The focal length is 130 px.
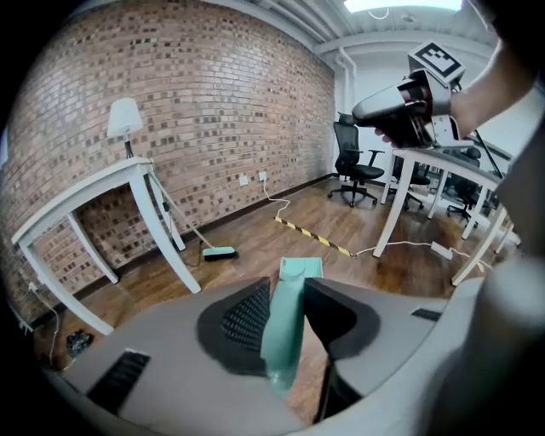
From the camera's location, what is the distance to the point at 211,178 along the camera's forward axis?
1017 millimetres

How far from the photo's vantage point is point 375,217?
3.922 ft

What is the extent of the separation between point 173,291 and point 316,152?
2427 mm

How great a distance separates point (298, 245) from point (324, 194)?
1100 millimetres

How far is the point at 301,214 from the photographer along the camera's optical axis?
1.344 m

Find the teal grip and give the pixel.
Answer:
(283, 333)

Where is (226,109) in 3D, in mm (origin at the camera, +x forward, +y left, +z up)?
(866, 442, 902)

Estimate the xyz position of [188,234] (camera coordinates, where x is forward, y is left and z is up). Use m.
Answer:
(1.003, 0.795, -0.172)

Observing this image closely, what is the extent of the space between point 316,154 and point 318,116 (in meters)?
0.640

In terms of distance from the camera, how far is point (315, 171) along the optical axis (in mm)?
2126

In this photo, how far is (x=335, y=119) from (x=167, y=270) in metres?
3.339

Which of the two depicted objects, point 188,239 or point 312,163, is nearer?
point 188,239

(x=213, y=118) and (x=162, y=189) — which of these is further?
(x=213, y=118)

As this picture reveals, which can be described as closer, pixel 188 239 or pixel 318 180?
pixel 188 239

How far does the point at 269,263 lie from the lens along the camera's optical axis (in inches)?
32.27

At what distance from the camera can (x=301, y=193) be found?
1.834m

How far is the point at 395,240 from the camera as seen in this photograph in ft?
2.867

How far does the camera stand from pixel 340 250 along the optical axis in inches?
34.07
